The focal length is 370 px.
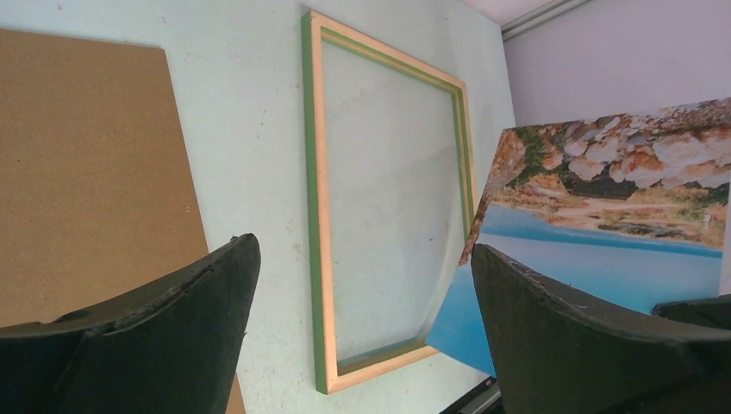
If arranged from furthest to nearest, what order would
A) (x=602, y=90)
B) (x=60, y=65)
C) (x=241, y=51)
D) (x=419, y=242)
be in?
(x=602, y=90)
(x=419, y=242)
(x=241, y=51)
(x=60, y=65)

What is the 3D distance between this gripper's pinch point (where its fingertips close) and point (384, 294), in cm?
35.3

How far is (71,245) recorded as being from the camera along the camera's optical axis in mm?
273

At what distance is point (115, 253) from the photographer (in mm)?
291

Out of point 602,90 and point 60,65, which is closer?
point 60,65

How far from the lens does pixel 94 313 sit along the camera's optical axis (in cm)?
7.8

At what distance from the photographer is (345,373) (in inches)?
16.23

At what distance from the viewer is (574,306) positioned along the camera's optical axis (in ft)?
0.274

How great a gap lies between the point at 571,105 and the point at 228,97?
2.367ft

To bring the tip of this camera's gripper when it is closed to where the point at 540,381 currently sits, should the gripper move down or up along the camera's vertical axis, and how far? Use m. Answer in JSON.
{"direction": "down", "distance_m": 0.025}

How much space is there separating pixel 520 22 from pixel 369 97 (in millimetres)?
541

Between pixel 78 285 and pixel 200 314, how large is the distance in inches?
9.70

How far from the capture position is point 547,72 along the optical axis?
2.689 feet

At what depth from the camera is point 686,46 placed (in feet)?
2.139

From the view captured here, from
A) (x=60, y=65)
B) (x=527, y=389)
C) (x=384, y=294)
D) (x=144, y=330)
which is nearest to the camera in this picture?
(x=144, y=330)

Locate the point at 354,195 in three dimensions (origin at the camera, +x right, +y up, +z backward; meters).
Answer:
(-0.016, 0.017, -0.474)

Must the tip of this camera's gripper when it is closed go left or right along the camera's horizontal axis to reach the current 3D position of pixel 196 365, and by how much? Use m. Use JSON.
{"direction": "left", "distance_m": 0.043}

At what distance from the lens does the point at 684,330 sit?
0.211 feet

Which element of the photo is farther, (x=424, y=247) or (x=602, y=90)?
(x=602, y=90)

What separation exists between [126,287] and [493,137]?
0.673 meters

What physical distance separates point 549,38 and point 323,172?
26.92 inches

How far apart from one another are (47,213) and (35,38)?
0.432 feet

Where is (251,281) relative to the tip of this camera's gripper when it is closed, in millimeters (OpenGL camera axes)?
(-42, -10, 9)

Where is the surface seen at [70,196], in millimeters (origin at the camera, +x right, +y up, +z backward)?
(-224, 9, -276)

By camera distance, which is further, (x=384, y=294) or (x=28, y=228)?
(x=384, y=294)

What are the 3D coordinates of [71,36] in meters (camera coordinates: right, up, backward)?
(-0.234, 0.136, -0.290)

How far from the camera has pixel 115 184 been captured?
29.7 cm
